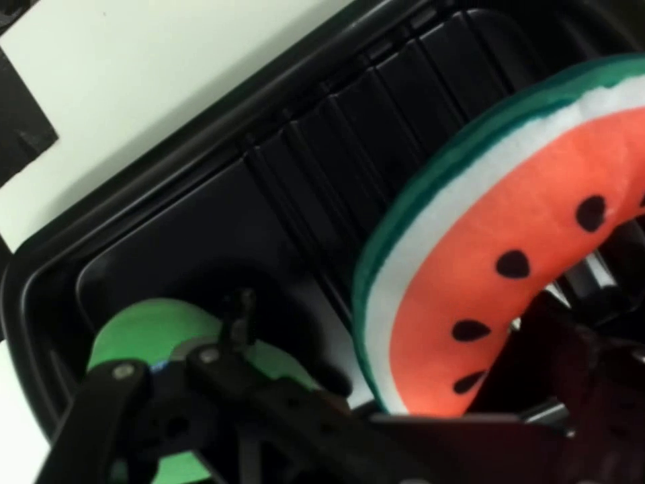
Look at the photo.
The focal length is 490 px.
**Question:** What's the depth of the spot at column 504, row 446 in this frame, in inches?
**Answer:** 3.6 in

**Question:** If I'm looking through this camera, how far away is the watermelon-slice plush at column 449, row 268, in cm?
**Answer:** 13.4 cm

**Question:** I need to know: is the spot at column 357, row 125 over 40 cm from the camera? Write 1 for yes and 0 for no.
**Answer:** 0

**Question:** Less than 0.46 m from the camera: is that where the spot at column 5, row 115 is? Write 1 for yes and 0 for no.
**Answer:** 1

